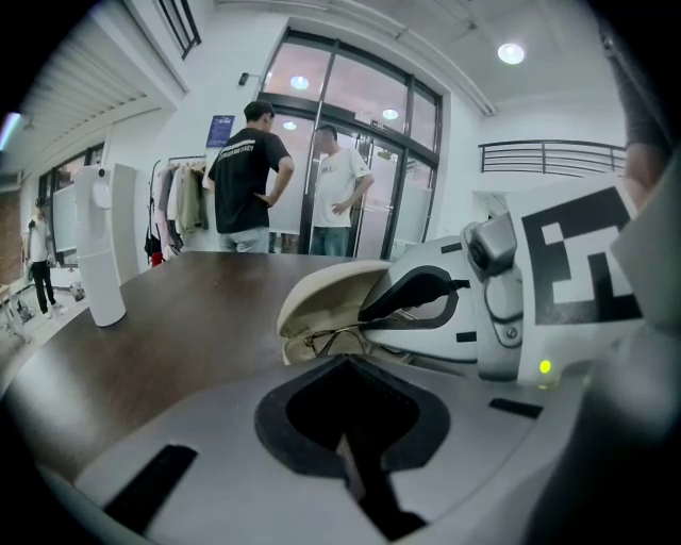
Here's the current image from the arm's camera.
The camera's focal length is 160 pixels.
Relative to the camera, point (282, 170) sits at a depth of 73 cm.
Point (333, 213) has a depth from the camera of 136 cm.
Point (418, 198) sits 286 cm from the camera.
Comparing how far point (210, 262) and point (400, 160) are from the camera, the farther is point (400, 160).
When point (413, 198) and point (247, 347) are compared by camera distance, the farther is point (413, 198).
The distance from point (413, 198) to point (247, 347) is 341 cm.
